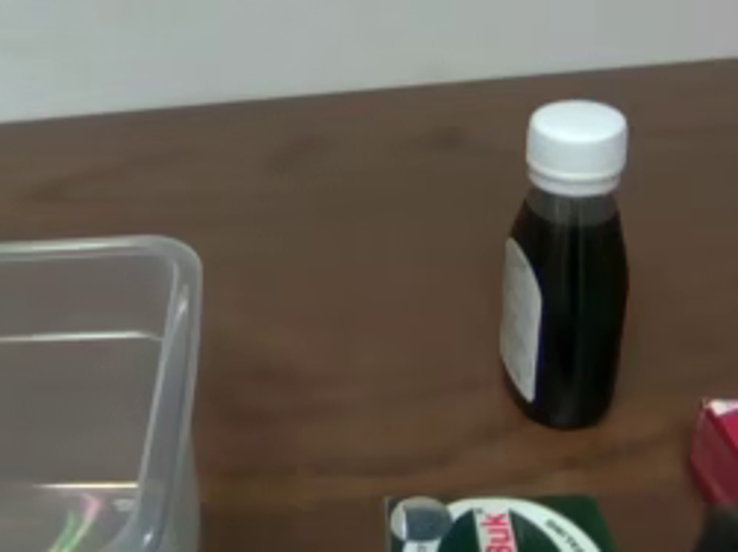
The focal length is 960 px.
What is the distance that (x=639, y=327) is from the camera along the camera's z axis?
40.8 cm

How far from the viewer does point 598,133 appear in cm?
30.0

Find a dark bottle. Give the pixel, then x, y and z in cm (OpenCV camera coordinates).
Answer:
(565, 268), at (6.2, -0.3, 32.2)

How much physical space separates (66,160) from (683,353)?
13.77 inches

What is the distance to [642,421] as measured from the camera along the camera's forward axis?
36.4cm

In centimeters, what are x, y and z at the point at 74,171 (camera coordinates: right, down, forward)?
(-17.1, -6.1, 53.5)

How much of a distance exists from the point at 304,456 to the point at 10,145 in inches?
13.06

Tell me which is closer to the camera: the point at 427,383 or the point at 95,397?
the point at 95,397

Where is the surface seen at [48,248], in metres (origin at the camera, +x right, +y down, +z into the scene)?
(-0.101, -0.009, 0.288)

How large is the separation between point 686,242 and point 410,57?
0.709ft

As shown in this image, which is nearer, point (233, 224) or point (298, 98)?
point (233, 224)

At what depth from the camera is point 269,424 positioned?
14.24 inches

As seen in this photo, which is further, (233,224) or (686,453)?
(233,224)

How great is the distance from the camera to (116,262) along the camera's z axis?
11.38 inches

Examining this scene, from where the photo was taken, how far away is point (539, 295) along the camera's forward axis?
33.0cm

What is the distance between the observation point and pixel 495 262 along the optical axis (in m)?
0.448

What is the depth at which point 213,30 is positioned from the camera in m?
0.568

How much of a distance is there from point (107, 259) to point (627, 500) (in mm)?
186
